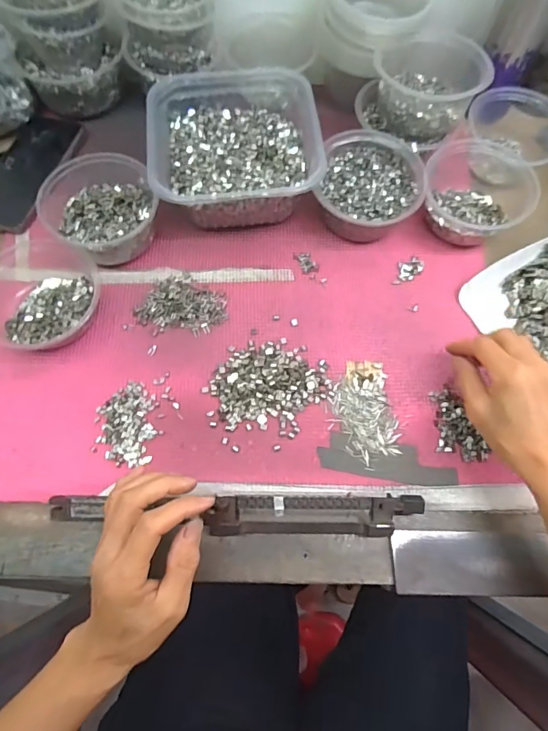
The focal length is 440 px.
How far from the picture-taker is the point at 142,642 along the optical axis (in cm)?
29.9

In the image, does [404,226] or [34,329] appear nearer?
[34,329]

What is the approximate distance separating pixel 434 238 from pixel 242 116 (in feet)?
0.832

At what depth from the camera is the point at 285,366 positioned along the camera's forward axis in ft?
1.381

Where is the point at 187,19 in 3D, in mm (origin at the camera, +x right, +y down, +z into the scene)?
(-93, -375, 479)

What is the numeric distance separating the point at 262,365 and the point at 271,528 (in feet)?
0.472

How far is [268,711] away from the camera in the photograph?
19.61 inches

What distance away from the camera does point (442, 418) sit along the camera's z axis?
1.337 ft

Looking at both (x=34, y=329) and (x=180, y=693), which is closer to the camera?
(x=34, y=329)

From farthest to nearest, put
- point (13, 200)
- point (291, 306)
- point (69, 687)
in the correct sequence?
point (13, 200) > point (291, 306) > point (69, 687)

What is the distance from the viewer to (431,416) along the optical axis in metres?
0.409

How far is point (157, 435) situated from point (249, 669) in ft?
1.003

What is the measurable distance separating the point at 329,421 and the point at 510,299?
230mm

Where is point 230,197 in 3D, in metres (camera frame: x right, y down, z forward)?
(-0.043, -0.163, 0.428)

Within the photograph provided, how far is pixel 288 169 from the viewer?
0.468m

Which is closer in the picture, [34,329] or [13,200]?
[34,329]

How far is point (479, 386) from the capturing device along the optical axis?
359 millimetres

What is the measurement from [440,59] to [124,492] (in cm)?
56.9

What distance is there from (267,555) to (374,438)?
0.455 feet

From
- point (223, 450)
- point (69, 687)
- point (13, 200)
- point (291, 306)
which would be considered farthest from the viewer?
point (13, 200)

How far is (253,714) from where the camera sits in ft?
1.604

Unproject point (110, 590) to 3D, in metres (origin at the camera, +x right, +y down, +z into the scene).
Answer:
(-0.107, 0.147, 0.289)

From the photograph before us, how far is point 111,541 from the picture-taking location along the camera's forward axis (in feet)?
0.992
